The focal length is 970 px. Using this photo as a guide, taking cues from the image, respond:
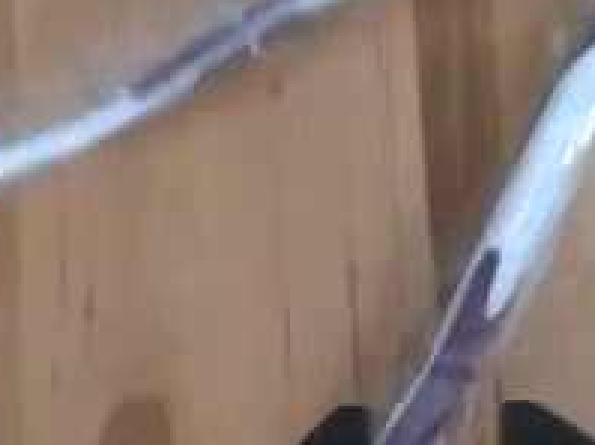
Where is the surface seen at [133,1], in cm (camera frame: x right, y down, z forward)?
(-3.5, -4.8, 21.7)

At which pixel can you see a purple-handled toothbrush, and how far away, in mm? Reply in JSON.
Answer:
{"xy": [533, 183], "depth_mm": 200}

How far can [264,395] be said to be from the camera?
0.202 metres

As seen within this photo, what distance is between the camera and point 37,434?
0.677 ft

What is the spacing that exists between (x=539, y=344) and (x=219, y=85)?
87mm

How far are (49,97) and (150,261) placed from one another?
4.3 cm

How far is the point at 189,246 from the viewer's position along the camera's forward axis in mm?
208

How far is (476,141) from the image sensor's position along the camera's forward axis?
0.668 ft

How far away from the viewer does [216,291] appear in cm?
20.6

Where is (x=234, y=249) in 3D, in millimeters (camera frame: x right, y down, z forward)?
(-13, 6, 207)

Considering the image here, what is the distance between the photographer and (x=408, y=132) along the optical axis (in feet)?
0.674

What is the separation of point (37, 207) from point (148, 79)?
0.037m

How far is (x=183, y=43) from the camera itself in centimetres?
21.4

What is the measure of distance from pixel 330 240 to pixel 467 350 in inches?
1.45

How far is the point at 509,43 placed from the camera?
205mm
